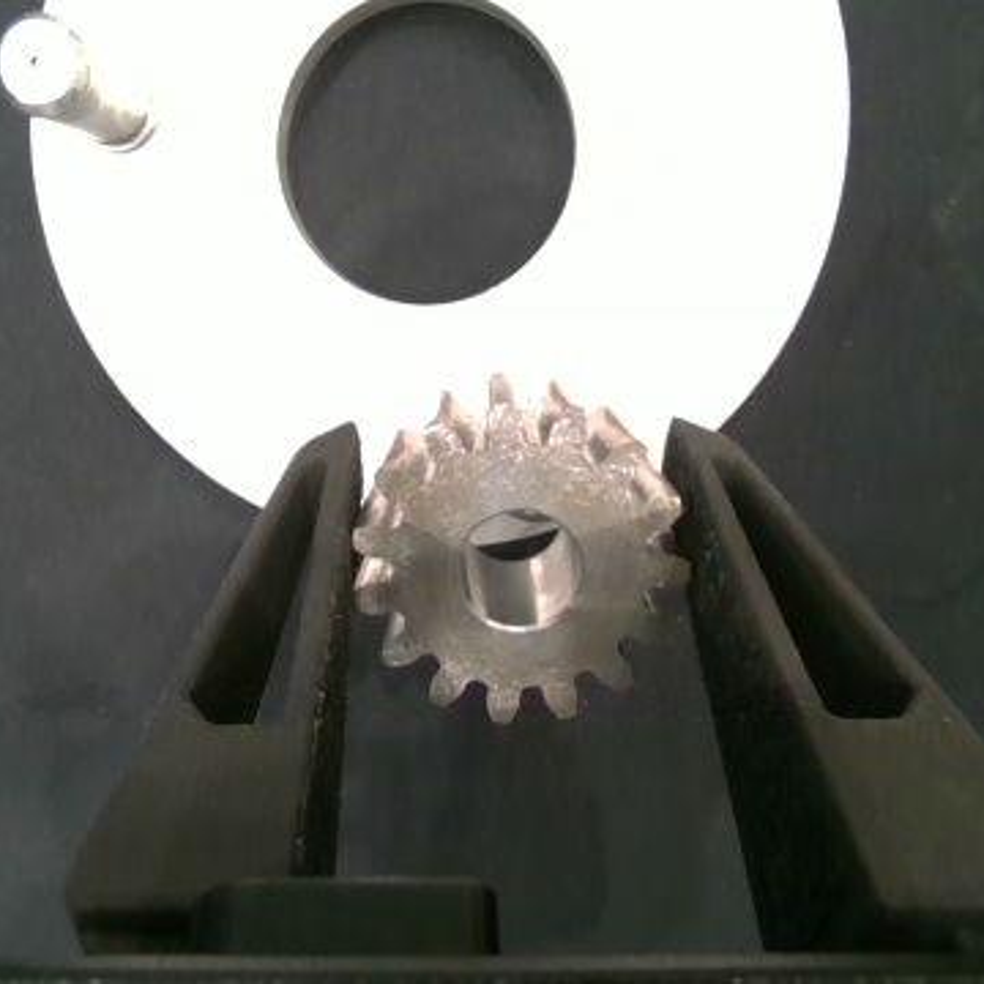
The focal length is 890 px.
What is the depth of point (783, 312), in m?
0.148
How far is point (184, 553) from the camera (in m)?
0.173
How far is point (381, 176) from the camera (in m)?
0.154
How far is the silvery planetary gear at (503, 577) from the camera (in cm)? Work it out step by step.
Actual size ≈ 4.0 cm
Endpoints: (437, 700), (592, 413)
Size in pixels = √((592 - 437)² + (700 - 413)²) = 326 px
Distance = focal length · actual size / size in pixels = 890 · 4.0 / 326 = 10.9 cm
